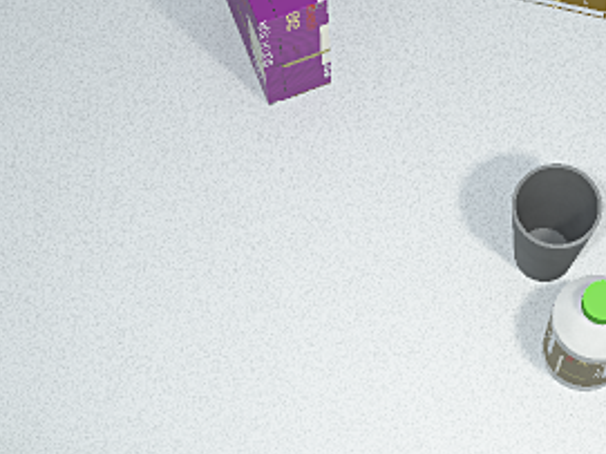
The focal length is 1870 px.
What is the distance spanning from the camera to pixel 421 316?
1497 millimetres

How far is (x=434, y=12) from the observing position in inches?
62.41

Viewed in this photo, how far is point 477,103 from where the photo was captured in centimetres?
155.6

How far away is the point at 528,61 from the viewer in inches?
61.70
